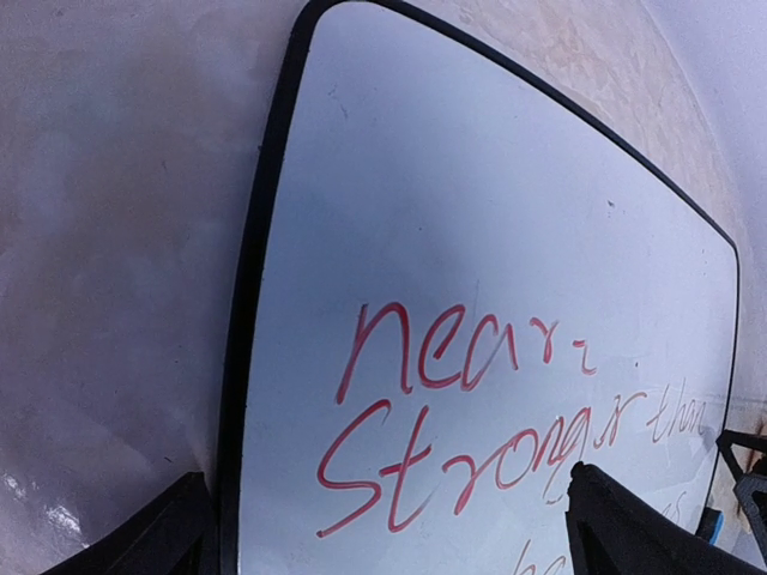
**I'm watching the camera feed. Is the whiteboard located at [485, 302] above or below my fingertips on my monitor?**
Above

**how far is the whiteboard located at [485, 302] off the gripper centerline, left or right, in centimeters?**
Right by 3.3 cm

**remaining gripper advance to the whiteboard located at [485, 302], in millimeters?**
60 mm

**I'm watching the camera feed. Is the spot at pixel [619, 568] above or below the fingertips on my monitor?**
Below

